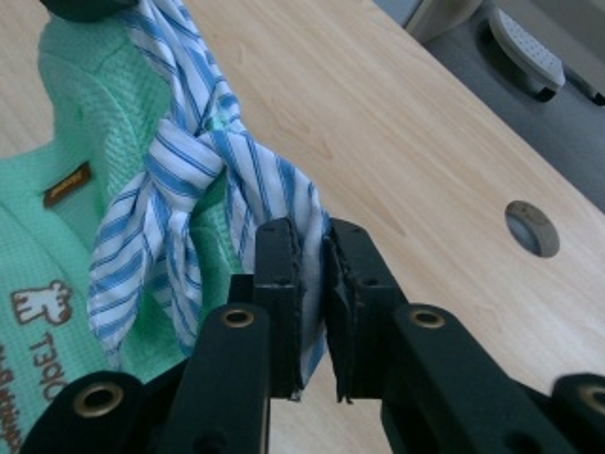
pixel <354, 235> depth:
9 centimeters
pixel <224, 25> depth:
31 centimeters
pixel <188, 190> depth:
10 centimeters
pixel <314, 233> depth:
9 centimeters
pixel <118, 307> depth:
10 centimeters
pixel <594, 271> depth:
32 centimeters
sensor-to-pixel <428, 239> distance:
28 centimeters
